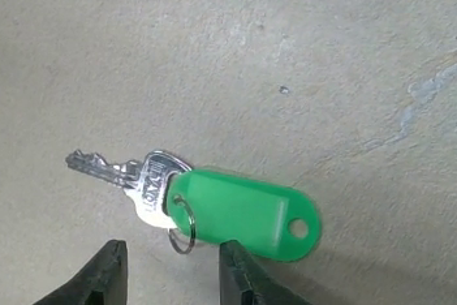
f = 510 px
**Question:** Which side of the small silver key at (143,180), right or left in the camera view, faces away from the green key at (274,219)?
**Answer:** Left.

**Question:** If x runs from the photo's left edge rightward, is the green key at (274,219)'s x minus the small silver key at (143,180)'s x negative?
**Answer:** No.

